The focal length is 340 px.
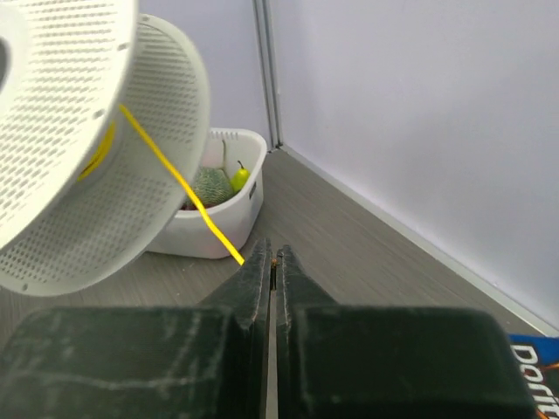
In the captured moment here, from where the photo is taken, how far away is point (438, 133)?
0.55 meters

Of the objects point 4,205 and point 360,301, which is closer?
point 4,205

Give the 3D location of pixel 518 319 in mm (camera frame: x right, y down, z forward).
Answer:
(366, 169, 521)

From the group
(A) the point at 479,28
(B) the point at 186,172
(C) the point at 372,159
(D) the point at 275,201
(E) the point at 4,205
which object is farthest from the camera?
(D) the point at 275,201

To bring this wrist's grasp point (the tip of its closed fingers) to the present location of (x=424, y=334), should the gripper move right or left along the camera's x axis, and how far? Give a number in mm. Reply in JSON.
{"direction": "right", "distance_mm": 17}

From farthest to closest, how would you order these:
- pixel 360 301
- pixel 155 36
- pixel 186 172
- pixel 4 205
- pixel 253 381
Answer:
1. pixel 360 301
2. pixel 155 36
3. pixel 186 172
4. pixel 4 205
5. pixel 253 381

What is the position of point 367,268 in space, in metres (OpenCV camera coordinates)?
(0.156, 0.107, 0.618)

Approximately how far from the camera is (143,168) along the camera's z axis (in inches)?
7.51

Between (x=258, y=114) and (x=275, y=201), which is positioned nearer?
(x=275, y=201)

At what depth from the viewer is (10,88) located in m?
0.15

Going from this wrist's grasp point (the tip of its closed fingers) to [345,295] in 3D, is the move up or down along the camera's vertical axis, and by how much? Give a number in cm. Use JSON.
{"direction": "down", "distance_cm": 12.8}

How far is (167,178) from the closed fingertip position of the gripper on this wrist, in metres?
0.08

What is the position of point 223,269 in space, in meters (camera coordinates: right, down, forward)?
(-0.109, 0.114, 0.646)

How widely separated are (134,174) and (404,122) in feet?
1.72

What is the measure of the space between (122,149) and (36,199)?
79mm

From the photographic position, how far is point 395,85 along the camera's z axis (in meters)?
0.58

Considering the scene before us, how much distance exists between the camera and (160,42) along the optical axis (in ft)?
0.71

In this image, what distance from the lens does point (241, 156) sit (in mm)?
750

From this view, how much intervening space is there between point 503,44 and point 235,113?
628 mm

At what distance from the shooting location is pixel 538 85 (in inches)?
16.00

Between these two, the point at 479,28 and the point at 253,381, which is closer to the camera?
the point at 253,381

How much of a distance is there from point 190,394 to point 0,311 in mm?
796

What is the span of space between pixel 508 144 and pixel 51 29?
1.706 feet

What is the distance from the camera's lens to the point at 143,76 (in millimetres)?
211

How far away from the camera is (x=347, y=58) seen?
0.65 m

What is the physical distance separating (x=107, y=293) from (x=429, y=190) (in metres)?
0.62

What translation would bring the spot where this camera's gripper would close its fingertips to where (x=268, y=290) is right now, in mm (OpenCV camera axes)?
(-1, 4, -56)
